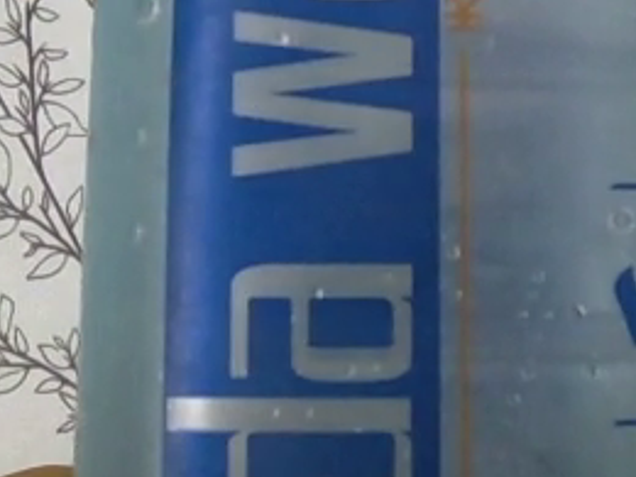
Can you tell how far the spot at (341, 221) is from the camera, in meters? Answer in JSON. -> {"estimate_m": 0.056}
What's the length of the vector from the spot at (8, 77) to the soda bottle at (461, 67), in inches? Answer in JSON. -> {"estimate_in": 3.1}
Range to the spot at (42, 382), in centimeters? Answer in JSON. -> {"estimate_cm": 11.7}
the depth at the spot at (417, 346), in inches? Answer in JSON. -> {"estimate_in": 2.2}
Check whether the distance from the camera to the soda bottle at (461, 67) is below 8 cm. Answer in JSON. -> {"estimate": true}
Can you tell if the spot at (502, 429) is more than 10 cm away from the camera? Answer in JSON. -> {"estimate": false}
